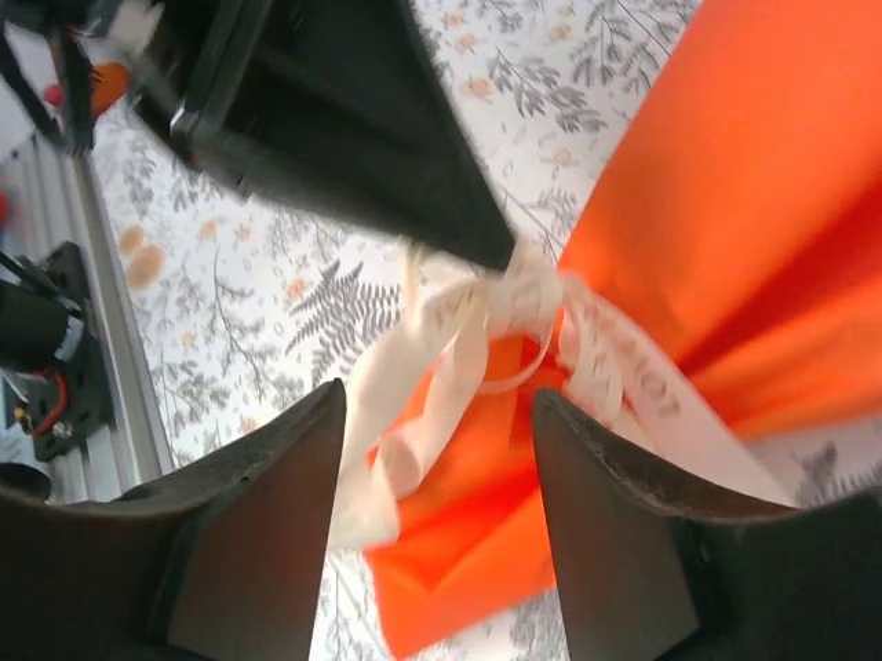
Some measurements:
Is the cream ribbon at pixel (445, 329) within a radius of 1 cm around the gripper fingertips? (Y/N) N
